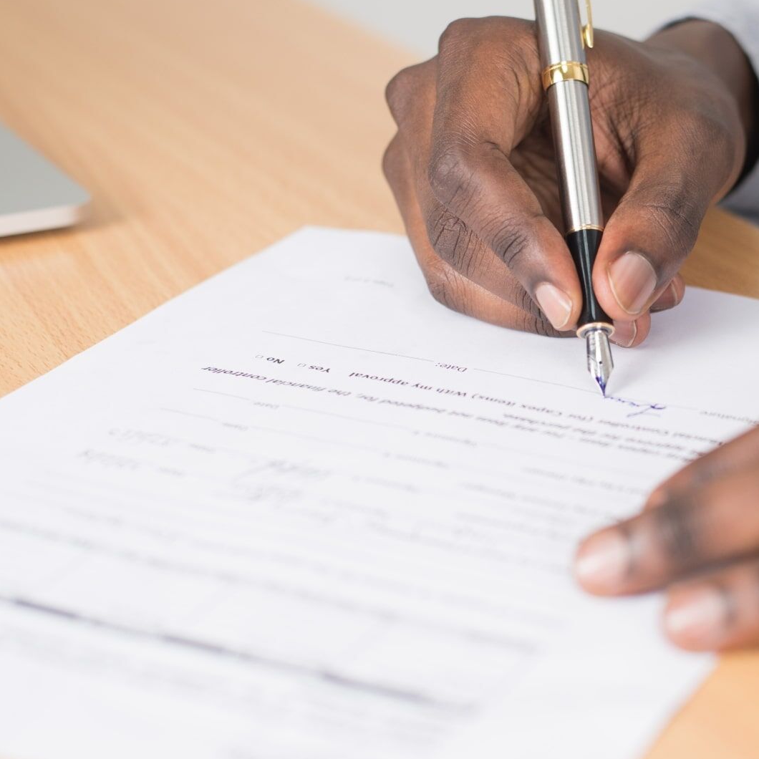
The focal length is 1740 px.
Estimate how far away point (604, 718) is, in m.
0.364
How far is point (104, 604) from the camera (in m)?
0.384
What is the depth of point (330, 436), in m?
0.435
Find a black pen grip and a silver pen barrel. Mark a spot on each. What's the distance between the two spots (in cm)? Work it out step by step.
Black pen grip: at (586, 273), depth ≈ 46.5 cm
Silver pen barrel: at (571, 111), depth ≈ 49.0 cm
Gap in the image plane ≈ 4.8 cm
Depth gap = 49.0 - 46.5 = 2.5 cm
Distance = √(gap in the image plane² + depth gap²) = √(4.8² + 2.5²) = 5.4 cm
